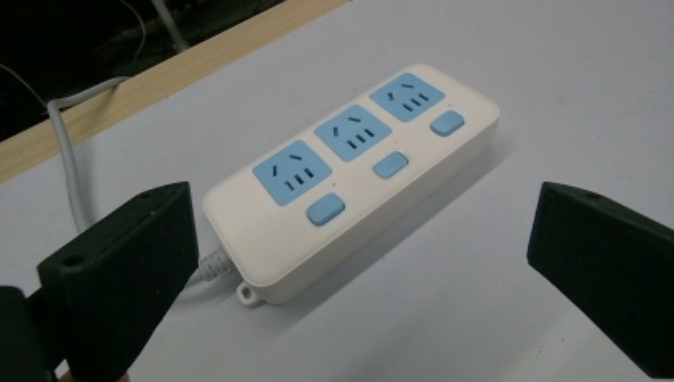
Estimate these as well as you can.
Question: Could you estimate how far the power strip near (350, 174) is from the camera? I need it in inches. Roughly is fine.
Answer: 7

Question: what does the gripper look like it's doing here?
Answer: probably reaching toward a power strip

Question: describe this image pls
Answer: A white power strip with blue sockets and switches sits on a pale tabletop between two dark gripper fingers, with its cord running off to the left.

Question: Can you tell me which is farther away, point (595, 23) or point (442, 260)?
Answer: point (595, 23)

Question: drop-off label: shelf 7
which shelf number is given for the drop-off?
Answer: The drop-off is shelf 7.

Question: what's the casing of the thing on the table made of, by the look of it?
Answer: looks like plastic

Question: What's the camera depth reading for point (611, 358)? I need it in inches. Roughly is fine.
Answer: 6

